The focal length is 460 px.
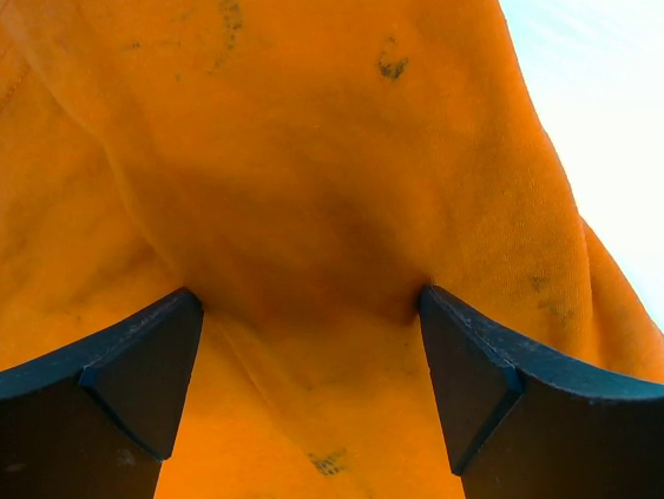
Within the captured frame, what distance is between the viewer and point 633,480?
53 millimetres

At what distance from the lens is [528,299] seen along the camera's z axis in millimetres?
135

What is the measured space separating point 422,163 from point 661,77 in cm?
6.9

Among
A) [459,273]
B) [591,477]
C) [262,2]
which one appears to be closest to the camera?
[591,477]

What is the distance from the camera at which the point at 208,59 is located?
0.372 feet

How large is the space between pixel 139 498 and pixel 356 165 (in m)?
0.095

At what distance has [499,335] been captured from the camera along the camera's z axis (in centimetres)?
9.9

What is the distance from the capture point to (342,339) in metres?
0.142

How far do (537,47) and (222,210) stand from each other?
9.5 cm

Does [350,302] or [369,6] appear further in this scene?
[350,302]

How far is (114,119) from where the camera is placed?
0.387ft

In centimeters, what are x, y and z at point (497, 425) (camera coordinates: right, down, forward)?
(3.0, 3.2, 8.5)

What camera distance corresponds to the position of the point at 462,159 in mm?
126

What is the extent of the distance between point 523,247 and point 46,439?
0.118 meters

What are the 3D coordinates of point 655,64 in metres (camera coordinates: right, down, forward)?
(0.087, -0.050, 0.123)

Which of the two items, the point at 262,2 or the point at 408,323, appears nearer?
the point at 262,2

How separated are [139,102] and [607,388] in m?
0.118

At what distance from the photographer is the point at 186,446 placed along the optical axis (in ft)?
0.500

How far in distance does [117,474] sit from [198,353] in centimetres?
5.4

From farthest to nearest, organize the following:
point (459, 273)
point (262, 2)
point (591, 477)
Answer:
point (459, 273), point (262, 2), point (591, 477)

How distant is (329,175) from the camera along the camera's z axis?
0.411ft

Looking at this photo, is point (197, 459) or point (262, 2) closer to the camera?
point (262, 2)

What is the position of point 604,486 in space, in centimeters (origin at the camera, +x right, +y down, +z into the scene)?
(3.4, 3.0, 5.8)
